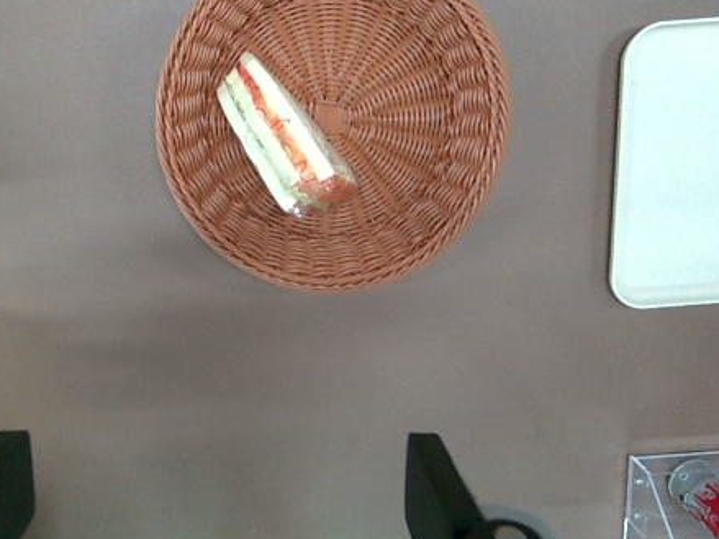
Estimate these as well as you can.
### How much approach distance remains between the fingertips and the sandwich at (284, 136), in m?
Roughly 0.336 m.

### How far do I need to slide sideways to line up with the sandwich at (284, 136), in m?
Right 0.024 m.

